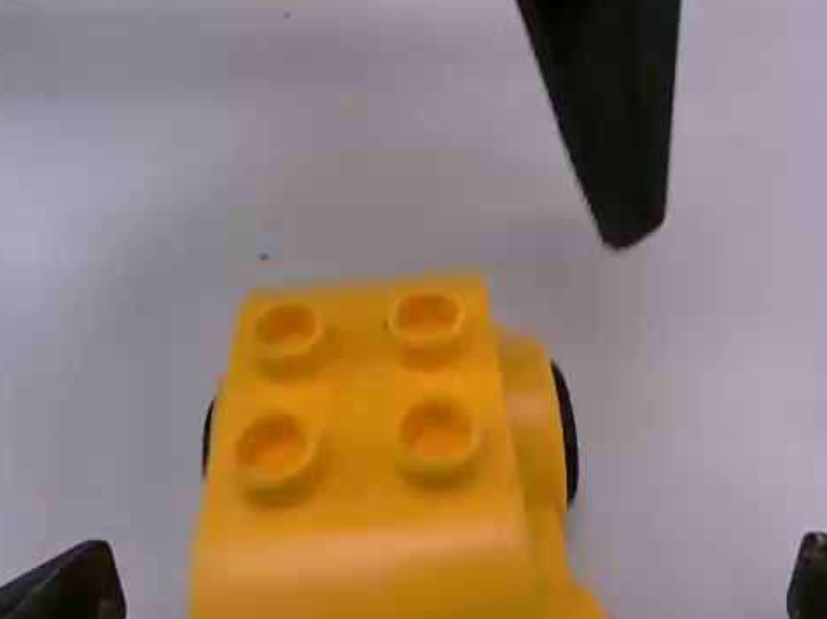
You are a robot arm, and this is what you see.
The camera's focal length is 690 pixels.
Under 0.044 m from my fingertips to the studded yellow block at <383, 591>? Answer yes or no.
Yes.
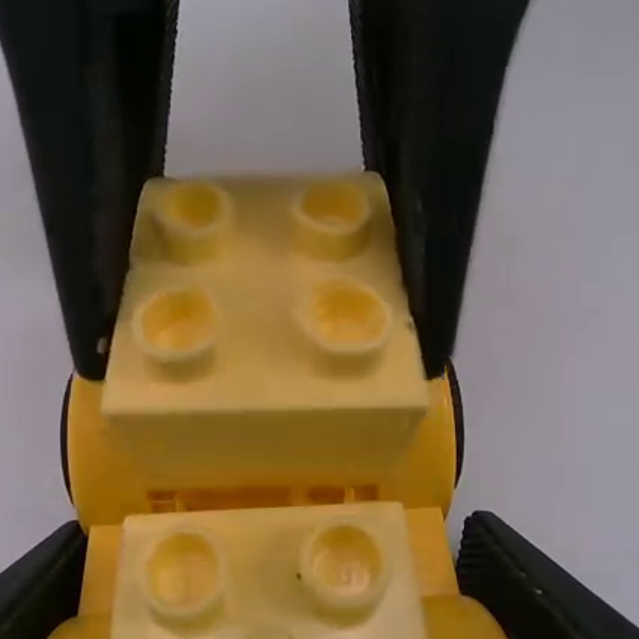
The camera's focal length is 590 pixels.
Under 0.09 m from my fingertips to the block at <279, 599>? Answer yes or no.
Yes.
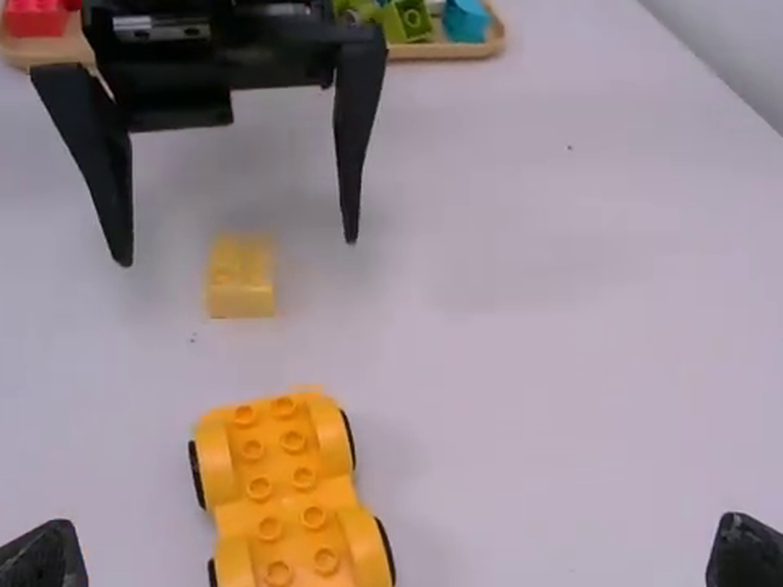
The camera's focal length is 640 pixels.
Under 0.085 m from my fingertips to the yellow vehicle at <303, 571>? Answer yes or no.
No.
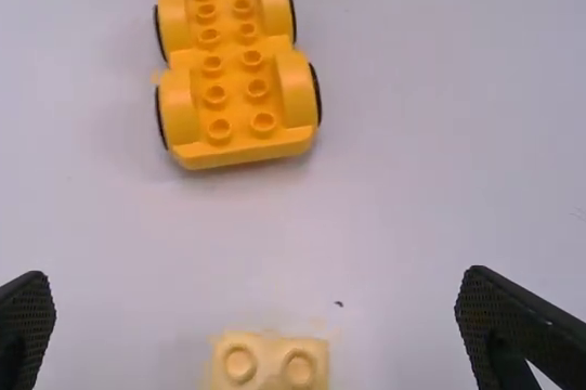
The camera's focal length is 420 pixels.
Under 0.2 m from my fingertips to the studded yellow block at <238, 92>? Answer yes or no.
Yes.
